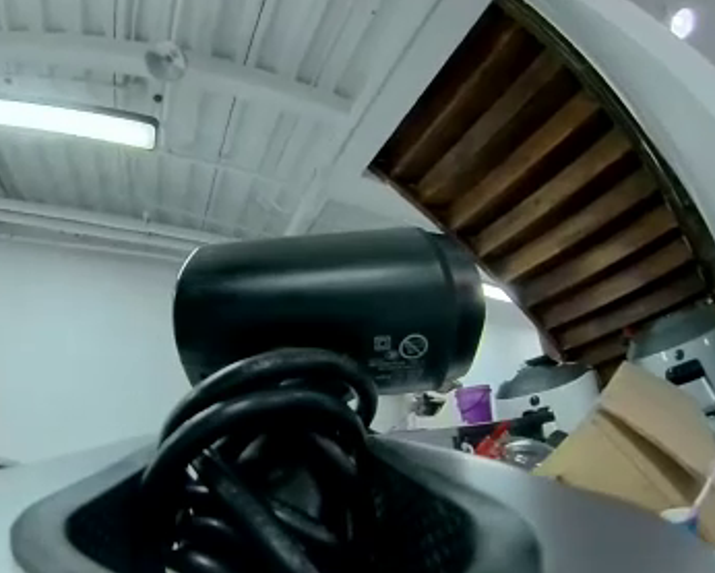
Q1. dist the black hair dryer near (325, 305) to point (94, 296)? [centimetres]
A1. 263.5 centimetres

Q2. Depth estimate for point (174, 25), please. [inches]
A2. 40.5 inches

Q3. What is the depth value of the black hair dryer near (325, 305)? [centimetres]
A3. 11.2 centimetres

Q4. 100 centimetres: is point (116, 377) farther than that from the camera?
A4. yes

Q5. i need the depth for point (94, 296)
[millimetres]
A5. 1845 millimetres

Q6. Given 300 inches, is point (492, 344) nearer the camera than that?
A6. yes

